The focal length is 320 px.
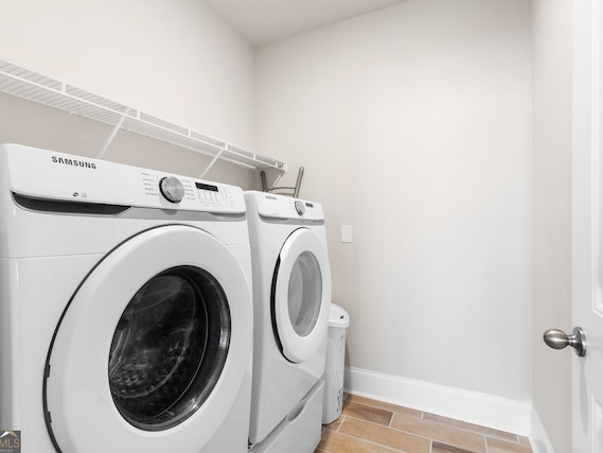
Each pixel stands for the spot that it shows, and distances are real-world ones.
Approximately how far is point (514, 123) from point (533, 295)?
0.90 meters

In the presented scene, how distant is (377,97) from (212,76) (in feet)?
3.50

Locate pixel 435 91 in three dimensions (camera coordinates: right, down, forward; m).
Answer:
(0.79, -0.79, 1.90)

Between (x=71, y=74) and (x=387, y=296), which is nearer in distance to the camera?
(x=71, y=74)

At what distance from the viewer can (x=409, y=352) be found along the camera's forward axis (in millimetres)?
1951

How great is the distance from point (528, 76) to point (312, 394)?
1.92 m

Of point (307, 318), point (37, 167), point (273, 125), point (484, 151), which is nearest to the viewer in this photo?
point (37, 167)

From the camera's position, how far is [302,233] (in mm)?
1321

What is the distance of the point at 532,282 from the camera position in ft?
5.51

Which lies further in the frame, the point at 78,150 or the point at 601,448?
the point at 78,150

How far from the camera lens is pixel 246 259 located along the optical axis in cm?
99

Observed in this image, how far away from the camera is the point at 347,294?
2.13 metres

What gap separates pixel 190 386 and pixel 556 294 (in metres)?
1.35

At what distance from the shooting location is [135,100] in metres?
1.52

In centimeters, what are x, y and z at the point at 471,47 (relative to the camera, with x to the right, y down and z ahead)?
(95, -101, 181)

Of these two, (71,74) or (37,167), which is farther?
(71,74)

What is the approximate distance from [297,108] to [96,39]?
1285 millimetres

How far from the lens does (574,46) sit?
0.67 m

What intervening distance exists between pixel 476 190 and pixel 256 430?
161cm

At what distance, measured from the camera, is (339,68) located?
7.12ft

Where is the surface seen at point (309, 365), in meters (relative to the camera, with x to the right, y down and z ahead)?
(0.04, 0.60, 1.38)

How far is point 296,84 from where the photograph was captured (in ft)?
7.60

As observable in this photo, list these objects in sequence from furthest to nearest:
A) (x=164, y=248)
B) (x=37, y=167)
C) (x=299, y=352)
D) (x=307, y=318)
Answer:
(x=307, y=318), (x=299, y=352), (x=164, y=248), (x=37, y=167)
